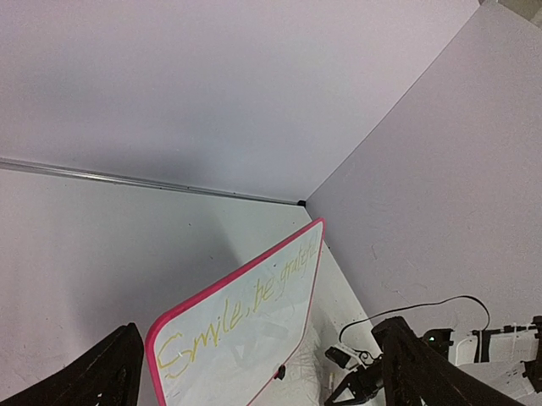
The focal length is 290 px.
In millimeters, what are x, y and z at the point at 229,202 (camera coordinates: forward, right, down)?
(770, -93, 13)

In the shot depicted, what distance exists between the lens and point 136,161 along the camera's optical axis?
2.014 ft

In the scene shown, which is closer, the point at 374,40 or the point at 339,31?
the point at 339,31

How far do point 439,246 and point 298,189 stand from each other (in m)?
0.49

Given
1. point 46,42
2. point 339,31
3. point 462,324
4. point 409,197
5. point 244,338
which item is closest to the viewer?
point 244,338

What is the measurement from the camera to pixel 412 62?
691 mm

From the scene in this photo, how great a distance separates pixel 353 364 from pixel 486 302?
15.71 inches

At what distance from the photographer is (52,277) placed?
1.179 ft

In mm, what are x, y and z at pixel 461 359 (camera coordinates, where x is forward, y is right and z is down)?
(375, 353, 290)

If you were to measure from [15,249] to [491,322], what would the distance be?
102.7cm

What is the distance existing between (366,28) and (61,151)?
2.399 ft

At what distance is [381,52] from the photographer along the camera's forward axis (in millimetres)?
631

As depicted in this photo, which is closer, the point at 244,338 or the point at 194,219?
the point at 244,338

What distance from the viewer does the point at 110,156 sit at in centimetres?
57.4

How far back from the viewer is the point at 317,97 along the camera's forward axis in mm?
679

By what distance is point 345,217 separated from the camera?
3.020 ft

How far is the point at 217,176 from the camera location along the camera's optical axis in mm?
762
